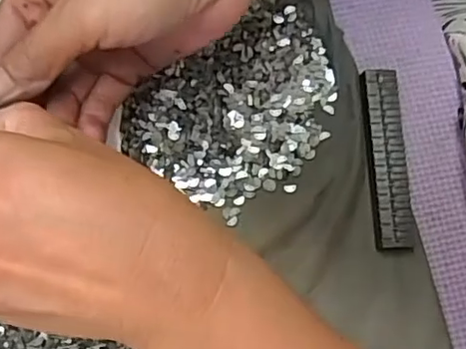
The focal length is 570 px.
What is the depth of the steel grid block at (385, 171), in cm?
31.0
